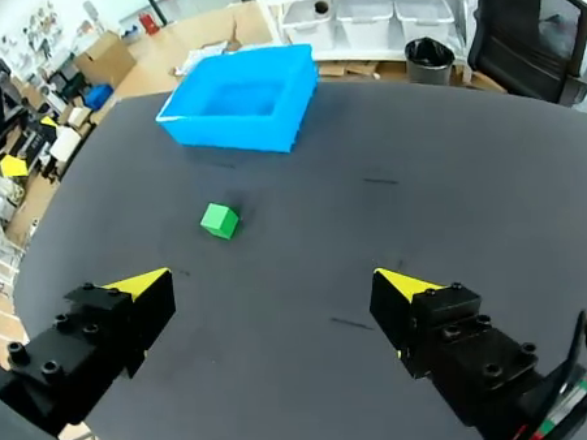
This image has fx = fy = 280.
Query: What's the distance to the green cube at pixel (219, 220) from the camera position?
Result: about 30.8 cm
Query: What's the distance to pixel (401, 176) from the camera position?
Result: about 29.6 cm
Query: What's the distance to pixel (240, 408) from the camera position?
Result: about 23.7 cm
